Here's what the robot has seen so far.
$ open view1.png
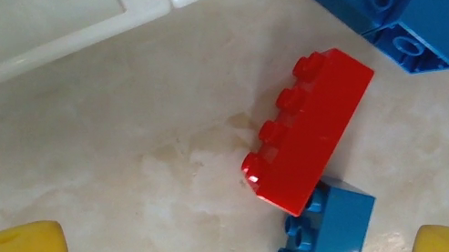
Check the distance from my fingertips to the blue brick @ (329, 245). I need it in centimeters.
5.9 centimetres
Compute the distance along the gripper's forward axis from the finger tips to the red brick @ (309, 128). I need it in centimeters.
5.0 centimetres
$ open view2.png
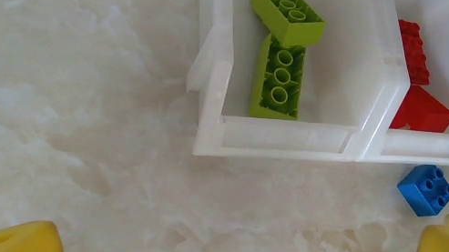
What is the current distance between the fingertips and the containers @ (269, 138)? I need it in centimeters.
13.8 centimetres
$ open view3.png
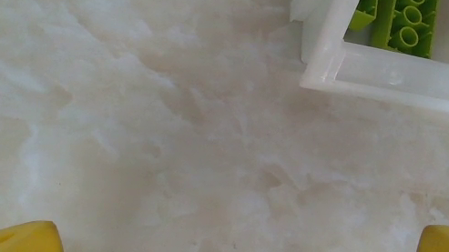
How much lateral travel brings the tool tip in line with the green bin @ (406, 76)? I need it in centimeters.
9.0 centimetres right
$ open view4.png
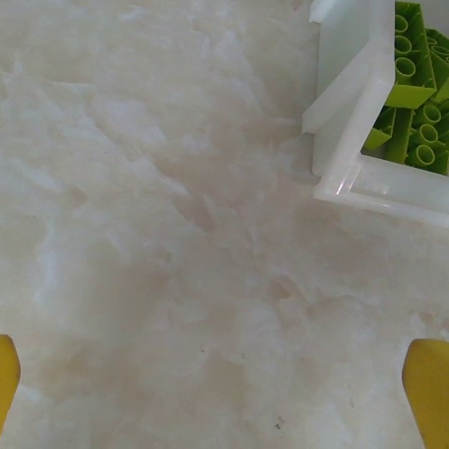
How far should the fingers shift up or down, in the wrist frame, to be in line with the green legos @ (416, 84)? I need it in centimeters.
4.2 centimetres up
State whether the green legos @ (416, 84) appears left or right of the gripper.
Right
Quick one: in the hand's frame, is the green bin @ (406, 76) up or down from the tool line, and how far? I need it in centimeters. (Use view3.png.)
0.4 centimetres up
